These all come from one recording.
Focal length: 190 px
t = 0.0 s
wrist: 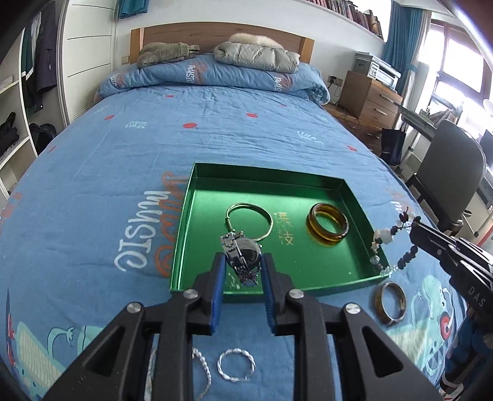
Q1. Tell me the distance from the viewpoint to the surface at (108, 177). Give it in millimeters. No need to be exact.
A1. about 306 millimeters

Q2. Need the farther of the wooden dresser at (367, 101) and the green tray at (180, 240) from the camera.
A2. the wooden dresser

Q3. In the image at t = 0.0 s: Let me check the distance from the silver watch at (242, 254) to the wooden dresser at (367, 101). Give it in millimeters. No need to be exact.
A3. about 1796 millimeters

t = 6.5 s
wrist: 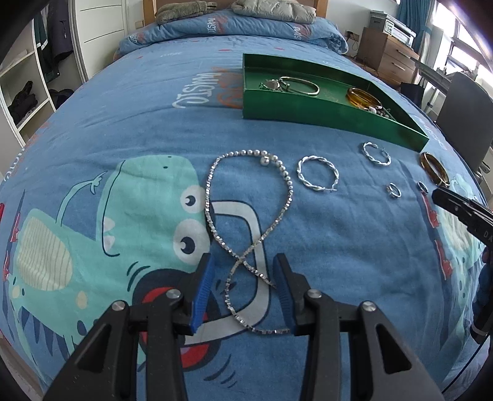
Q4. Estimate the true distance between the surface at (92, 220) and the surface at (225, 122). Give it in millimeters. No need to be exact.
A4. about 163 millimeters

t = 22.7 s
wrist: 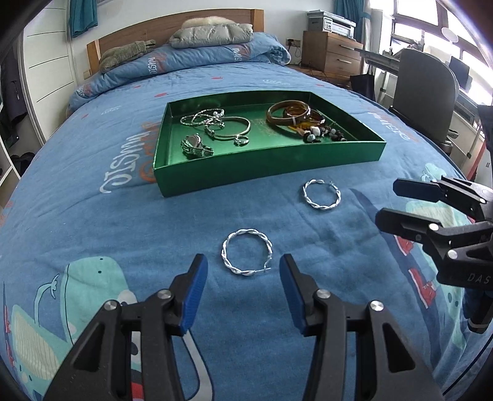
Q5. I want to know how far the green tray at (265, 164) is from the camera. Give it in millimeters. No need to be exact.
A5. about 182 millimeters

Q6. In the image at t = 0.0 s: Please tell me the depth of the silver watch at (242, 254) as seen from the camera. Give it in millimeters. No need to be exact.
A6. about 114 millimeters

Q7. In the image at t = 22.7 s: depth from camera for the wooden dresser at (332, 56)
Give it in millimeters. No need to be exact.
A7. about 1145 millimeters

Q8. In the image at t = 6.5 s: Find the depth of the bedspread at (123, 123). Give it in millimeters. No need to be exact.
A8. about 193 millimeters

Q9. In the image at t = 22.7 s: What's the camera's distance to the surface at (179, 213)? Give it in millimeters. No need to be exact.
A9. about 166 millimeters

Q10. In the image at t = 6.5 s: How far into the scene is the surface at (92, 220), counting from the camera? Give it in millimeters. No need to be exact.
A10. about 126 millimeters

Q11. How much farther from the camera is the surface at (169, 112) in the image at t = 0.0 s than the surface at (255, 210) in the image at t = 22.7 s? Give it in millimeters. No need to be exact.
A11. 400 millimeters

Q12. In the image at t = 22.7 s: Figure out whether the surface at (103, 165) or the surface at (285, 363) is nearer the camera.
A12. the surface at (285, 363)

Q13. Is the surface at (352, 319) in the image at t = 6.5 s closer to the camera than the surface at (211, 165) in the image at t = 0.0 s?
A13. yes

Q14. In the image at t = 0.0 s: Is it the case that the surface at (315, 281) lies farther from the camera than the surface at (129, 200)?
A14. no

